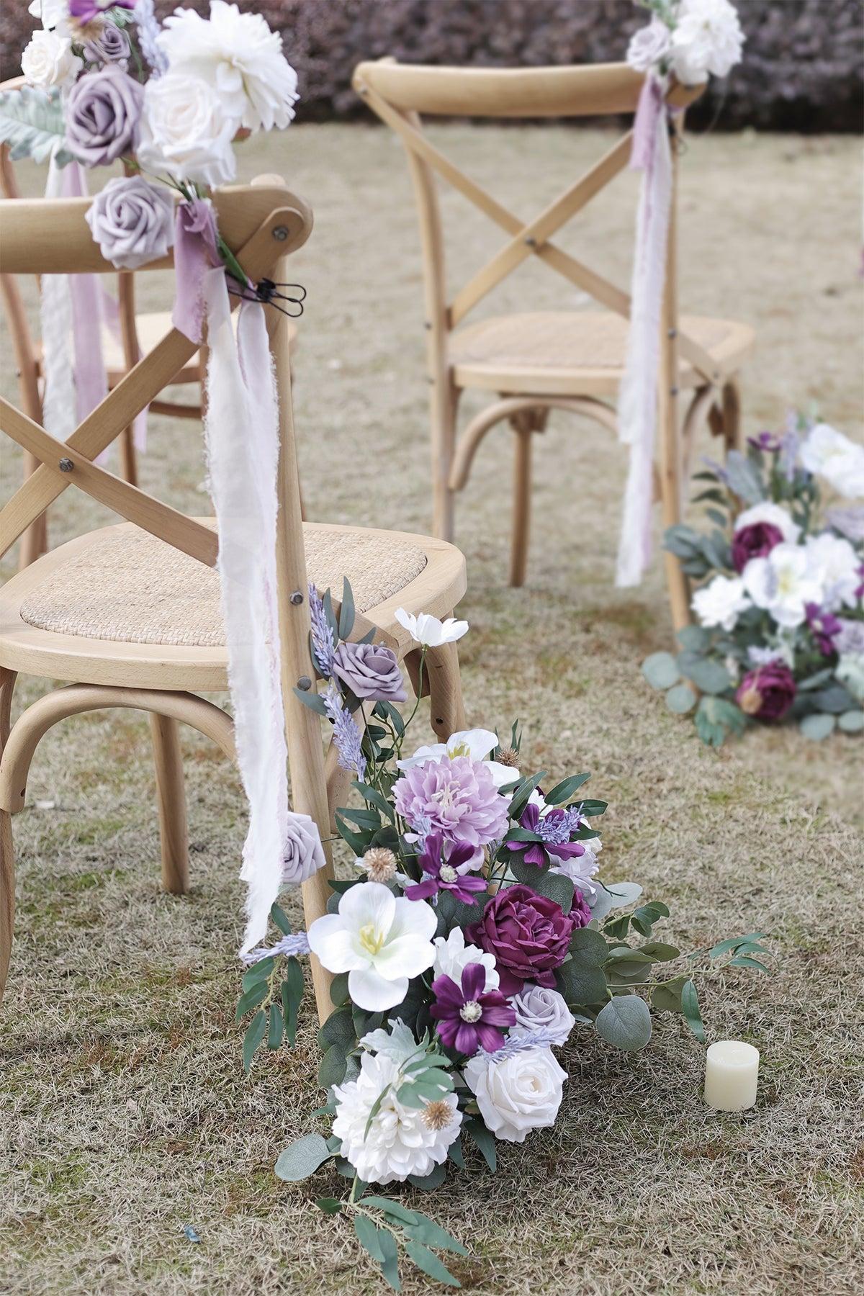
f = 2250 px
How much length does the wooden cross-back chair at column 547, row 338 have? Measure in m.
0.92 m

Can you estimate how long the white fabric ribbon at column 250, row 583 is? Measure in m.
0.65 m

Compare the depth of the lilac fabric ribbon at column 643, row 330 and the lavender sprig at column 345, row 732; which is closer to the camera?
the lavender sprig

